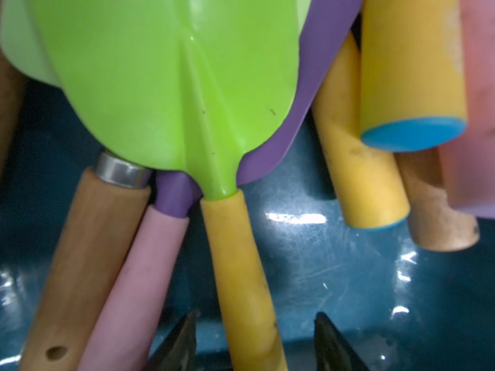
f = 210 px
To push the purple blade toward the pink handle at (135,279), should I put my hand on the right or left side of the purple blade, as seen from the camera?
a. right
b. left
a

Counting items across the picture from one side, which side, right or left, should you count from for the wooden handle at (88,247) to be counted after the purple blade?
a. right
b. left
a

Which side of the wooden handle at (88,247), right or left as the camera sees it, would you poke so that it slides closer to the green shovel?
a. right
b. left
b

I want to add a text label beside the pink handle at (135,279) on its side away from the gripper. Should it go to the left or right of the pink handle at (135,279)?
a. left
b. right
a

